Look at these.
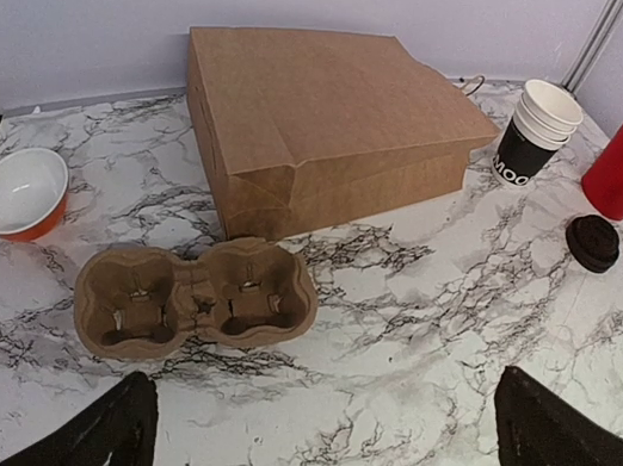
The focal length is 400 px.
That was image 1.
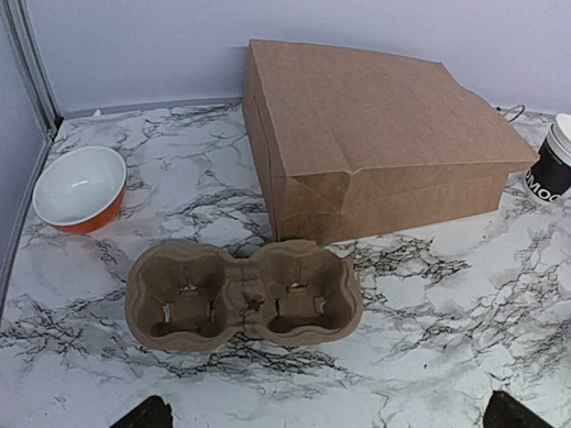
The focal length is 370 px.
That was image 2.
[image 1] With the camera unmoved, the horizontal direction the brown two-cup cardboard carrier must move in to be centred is right.
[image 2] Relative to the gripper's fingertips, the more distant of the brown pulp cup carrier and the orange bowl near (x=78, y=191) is the orange bowl.
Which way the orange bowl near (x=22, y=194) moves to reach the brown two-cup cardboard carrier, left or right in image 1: right.
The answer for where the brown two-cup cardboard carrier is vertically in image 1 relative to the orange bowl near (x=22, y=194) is down.
